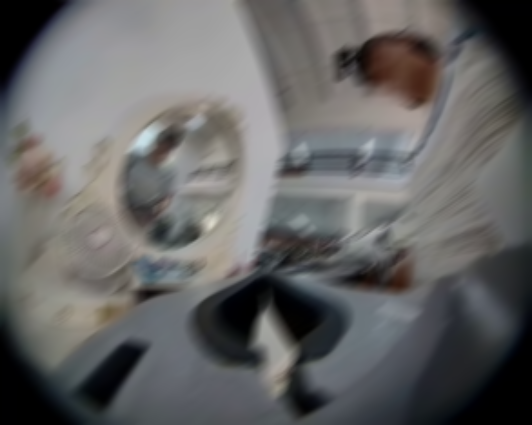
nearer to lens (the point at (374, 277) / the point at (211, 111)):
The point at (374, 277).
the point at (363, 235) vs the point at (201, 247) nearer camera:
The point at (363, 235).
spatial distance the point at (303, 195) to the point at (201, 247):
2.75 m.
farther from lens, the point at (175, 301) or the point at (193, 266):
The point at (193, 266).
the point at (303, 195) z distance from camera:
2.92 m.
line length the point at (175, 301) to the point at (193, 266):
0.38 m.
